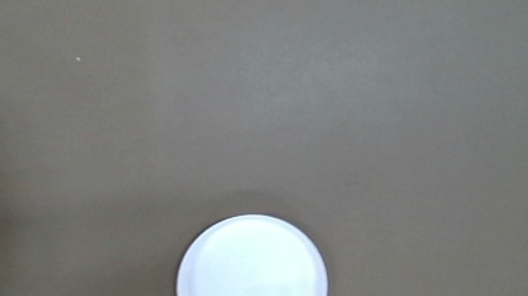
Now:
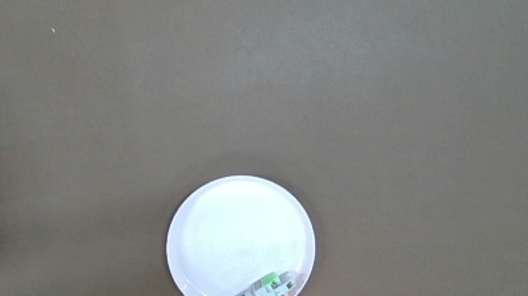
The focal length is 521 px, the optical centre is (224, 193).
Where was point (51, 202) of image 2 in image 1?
[64, 229]
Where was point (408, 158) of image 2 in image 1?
[423, 205]
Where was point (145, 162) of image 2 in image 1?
[161, 195]
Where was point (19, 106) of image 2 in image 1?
[38, 132]
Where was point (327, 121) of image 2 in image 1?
[345, 164]
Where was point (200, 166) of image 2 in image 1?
[216, 202]
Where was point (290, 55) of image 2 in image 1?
[312, 97]
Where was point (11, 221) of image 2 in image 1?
[23, 246]
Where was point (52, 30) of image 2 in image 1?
[77, 58]
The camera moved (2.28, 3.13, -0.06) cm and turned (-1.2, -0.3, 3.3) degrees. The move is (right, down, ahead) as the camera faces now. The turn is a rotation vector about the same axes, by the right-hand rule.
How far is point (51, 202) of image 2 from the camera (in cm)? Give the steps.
In image 1: (64, 229)
Lens distortion: small
Corrected for the turn = (64, 229) rotated by (1.2, 0.3, -3.3) degrees = (69, 227)
Shift in y = 227 - 202 = 25 px
Pixels from centre = 227 - 193 = 34 px
Depth = (focal length × move down - pixels from centre × move ahead) / shift = (521 × 3.13 - 34 × (-0.06)) / 25 = (1630.73 - (-2.04)) / 25 = 1632.77 / 25 = 65.3 cm
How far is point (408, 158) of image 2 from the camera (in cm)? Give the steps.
In image 1: (423, 205)
Lens distortion: small
Corrected for the turn = (423, 205) rotated by (1.2, 0.3, -3.3) degrees = (426, 183)
Shift in y = 183 - 158 = 25 px
Pixels from centre = 183 - 193 = -10 px
Depth = (focal length × move down - pixels from centre × move ahead) / shift = (521 × 3.13 - (-10) × (-0.06)) / 25 = (1630.73 - 0.6) / 25 = 1630.13 / 25 = 65.2 cm
